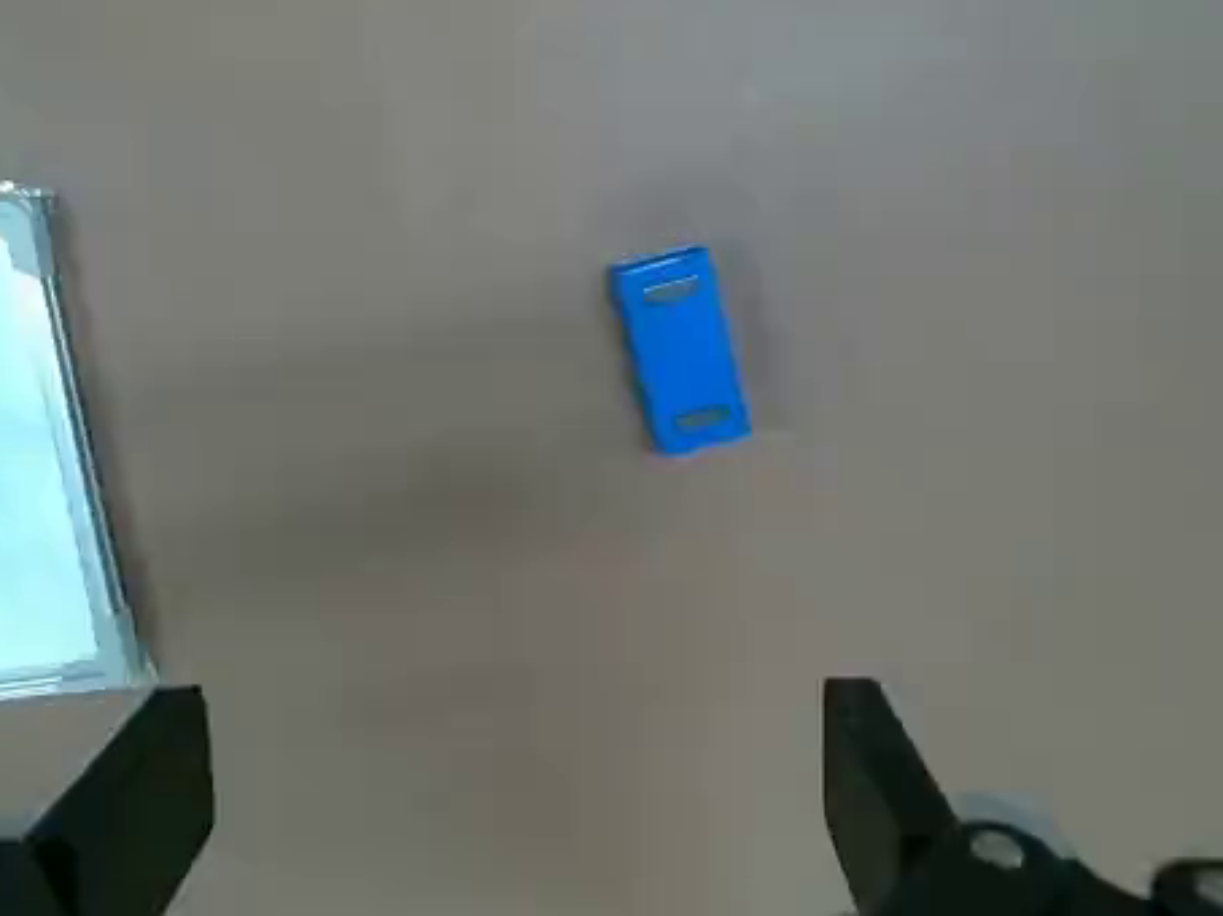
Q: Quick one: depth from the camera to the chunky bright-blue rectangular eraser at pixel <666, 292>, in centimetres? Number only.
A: 56.4
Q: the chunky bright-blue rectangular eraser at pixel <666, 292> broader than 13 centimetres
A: no
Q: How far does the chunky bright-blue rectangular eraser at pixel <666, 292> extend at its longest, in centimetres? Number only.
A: 10.8
